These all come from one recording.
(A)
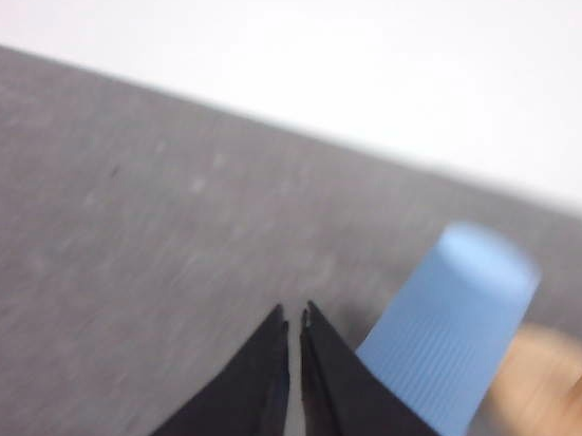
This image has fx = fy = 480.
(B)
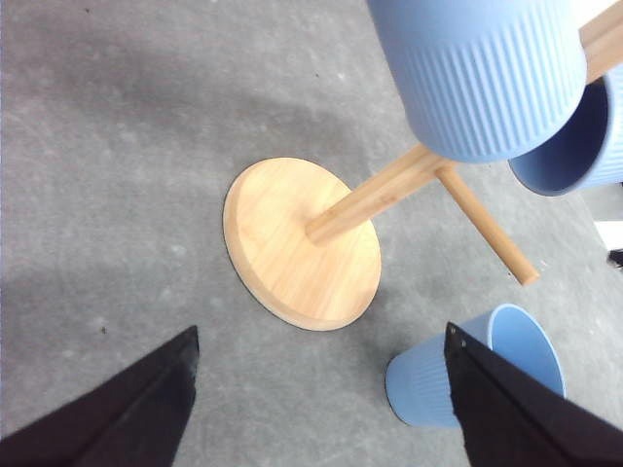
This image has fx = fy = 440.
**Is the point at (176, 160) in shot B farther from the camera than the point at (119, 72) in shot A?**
No

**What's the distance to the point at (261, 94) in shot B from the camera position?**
416 mm

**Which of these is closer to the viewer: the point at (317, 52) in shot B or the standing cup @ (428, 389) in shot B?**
The standing cup @ (428, 389) in shot B

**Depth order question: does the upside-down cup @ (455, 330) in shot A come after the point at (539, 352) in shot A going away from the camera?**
No

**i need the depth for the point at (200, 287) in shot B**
298 mm

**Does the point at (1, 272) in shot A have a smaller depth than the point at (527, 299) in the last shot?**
Yes

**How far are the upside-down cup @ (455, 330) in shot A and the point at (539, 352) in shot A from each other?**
170 mm

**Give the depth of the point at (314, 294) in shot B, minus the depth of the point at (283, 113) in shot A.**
-384 mm

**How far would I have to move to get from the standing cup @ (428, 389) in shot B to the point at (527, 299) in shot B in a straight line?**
300 mm

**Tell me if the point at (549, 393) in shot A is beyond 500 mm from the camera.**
No

